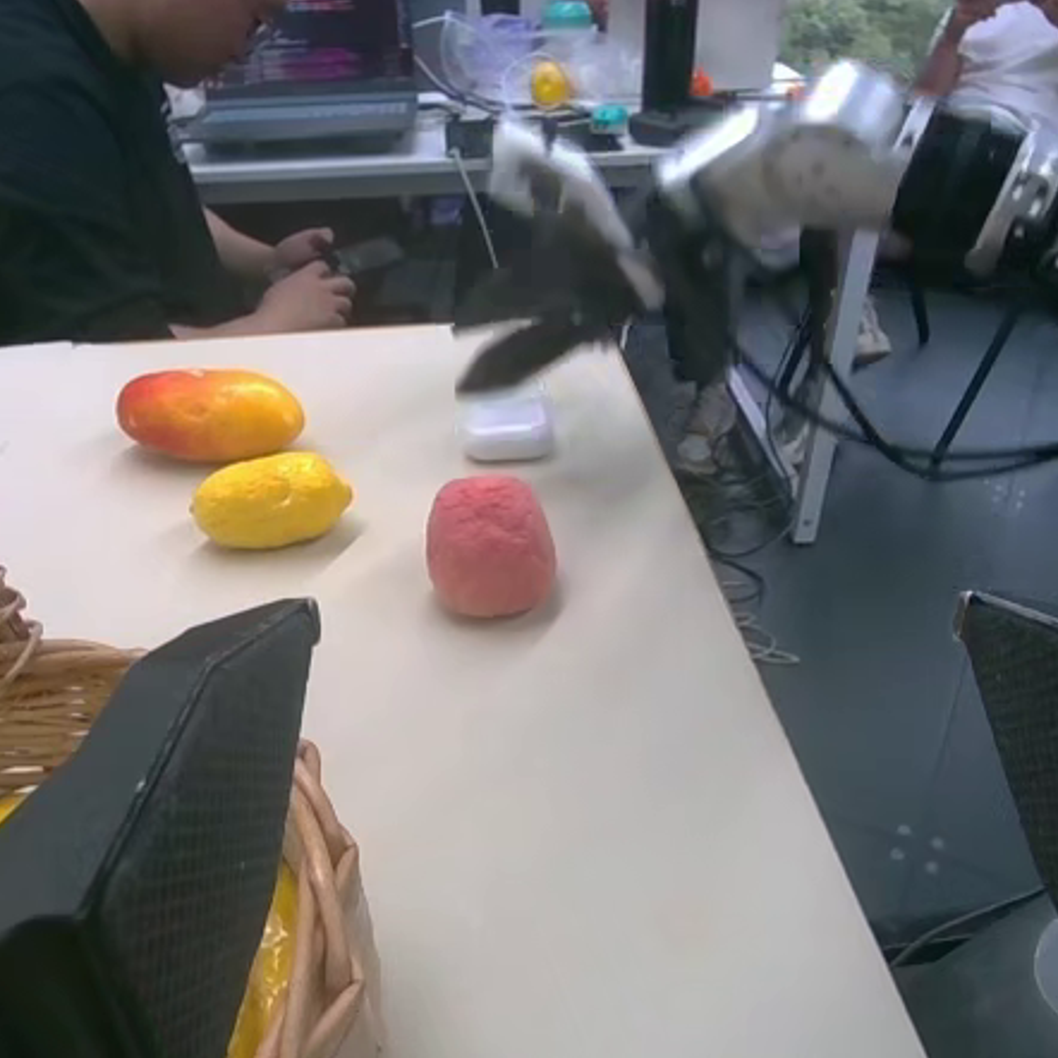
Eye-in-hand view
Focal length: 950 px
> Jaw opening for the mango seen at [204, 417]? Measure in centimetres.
Roughly 5.4 centimetres.
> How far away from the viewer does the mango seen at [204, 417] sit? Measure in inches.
22.3 inches.
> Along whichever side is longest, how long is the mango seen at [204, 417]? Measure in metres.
It comes to about 0.114 metres.
